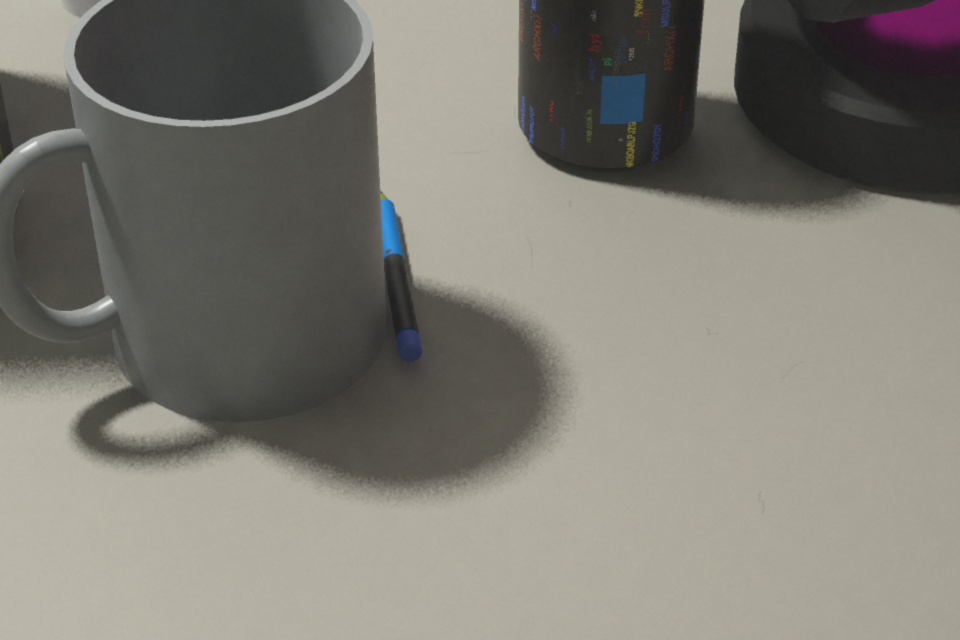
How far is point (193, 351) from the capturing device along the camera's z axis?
1.855ft

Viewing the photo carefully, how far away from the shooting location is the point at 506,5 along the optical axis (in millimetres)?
780

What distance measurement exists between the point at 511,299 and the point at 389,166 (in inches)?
3.58

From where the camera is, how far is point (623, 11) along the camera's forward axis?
2.086 ft

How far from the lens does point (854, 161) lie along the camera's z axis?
670mm

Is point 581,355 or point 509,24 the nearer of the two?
point 581,355

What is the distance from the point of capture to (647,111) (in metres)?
0.665

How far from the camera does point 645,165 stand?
2.253ft

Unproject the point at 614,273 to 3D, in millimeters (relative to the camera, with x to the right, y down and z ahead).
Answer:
(47, -16, 640)

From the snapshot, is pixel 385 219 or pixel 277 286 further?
pixel 385 219

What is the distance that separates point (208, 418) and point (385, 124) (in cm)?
17.4

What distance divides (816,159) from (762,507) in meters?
0.176

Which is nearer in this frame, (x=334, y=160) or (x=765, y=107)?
(x=334, y=160)

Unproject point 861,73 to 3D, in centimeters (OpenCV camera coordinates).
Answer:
(14.0, -9.0, 67.3)

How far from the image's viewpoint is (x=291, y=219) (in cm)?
53.8

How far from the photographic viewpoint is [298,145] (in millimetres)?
524

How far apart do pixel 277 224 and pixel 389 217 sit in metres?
0.119
